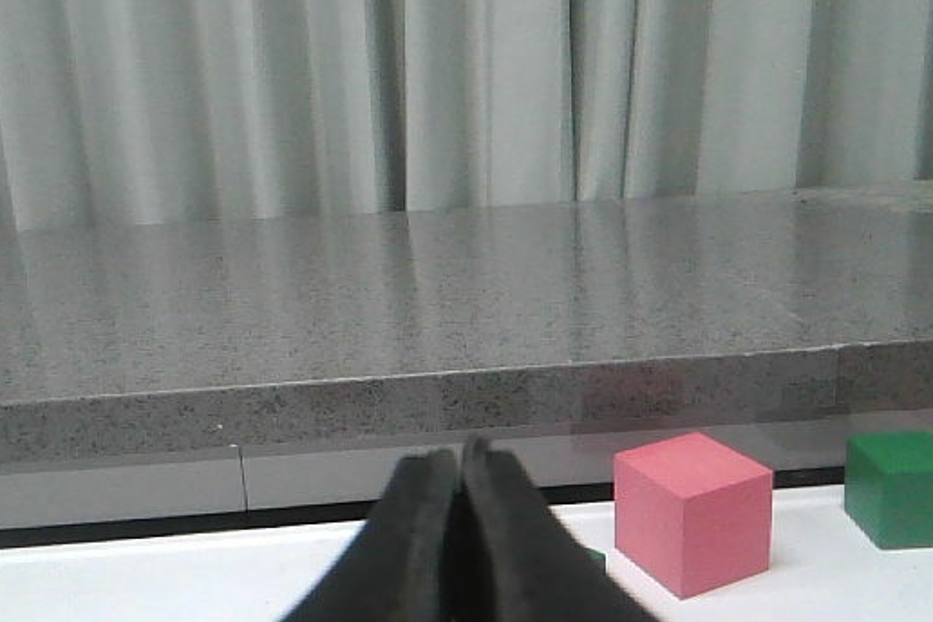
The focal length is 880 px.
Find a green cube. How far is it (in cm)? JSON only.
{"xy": [906, 489], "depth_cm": 49.5}
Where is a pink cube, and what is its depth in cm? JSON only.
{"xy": [693, 512], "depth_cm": 45.9}
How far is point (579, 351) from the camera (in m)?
0.566
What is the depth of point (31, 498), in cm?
55.8
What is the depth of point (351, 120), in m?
1.122
